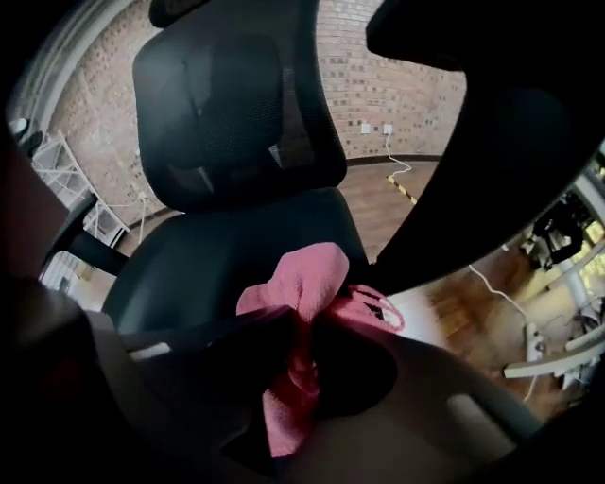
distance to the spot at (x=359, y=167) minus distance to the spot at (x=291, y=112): 110.8 centimetres.
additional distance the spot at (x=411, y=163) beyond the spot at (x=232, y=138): 107.3 centimetres.
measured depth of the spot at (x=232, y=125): 18.3 centimetres.
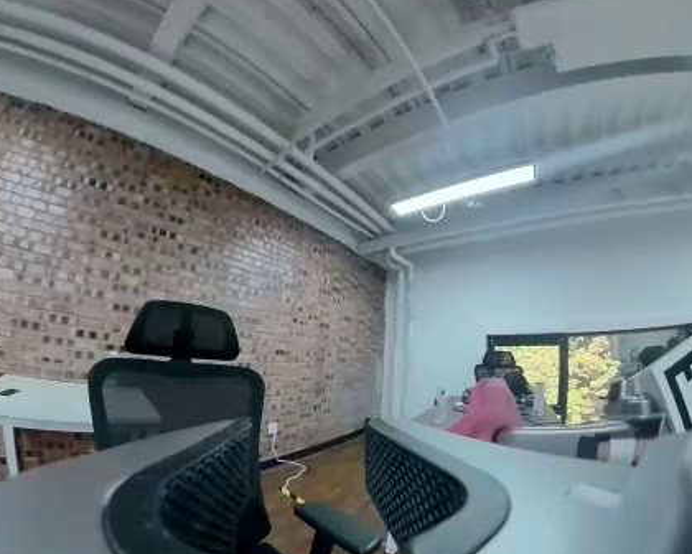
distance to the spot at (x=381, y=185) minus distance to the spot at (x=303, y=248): 37.4 centimetres.
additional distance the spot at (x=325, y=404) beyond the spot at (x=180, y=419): 181.7 centimetres.
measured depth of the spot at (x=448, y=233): 261.5 centimetres.
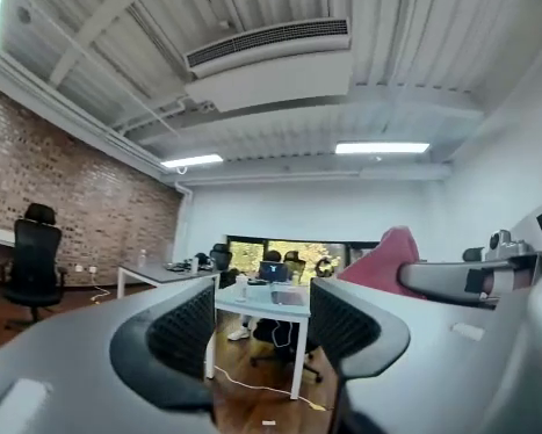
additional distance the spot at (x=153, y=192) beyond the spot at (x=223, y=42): 232.6 centimetres.
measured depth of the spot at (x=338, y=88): 130.0 centimetres.
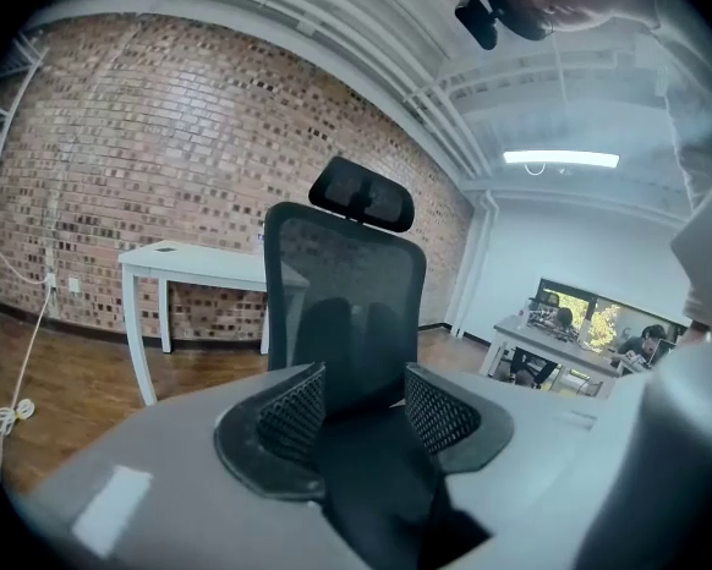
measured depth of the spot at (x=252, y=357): 121.8 centimetres.
